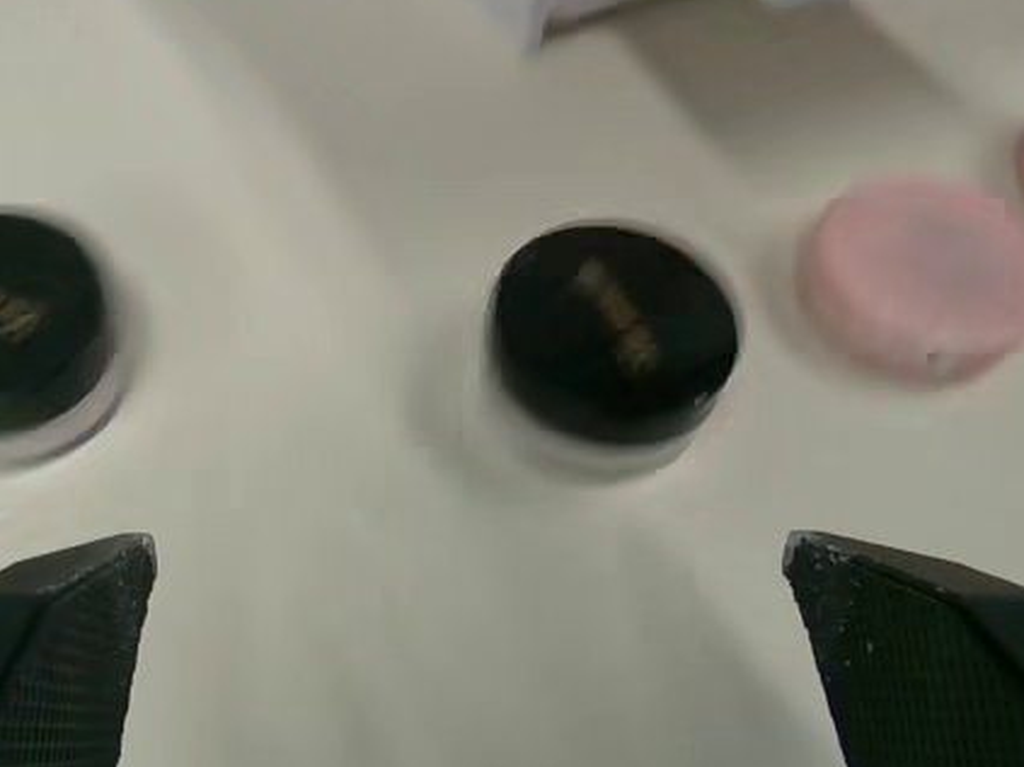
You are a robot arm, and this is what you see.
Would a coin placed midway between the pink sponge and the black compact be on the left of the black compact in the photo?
no
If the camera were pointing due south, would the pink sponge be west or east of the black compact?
west
